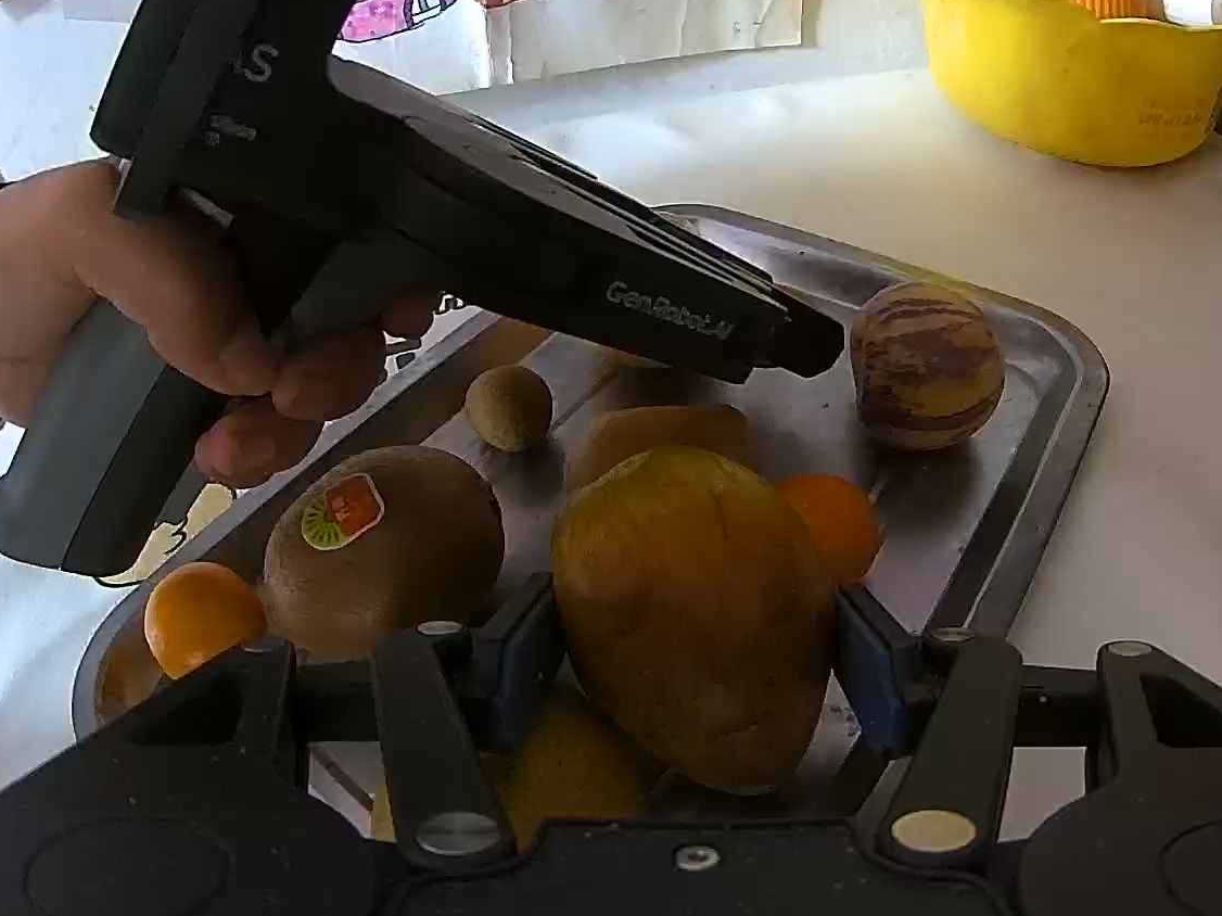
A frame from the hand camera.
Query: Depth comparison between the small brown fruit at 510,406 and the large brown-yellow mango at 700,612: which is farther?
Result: the small brown fruit
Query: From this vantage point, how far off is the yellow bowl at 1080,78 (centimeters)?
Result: ~32.4 cm
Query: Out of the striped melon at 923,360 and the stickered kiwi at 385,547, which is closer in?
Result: the stickered kiwi
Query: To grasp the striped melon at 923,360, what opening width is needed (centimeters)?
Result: ~4.3 cm
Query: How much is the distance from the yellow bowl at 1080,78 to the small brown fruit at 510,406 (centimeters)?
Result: ~29.0 cm
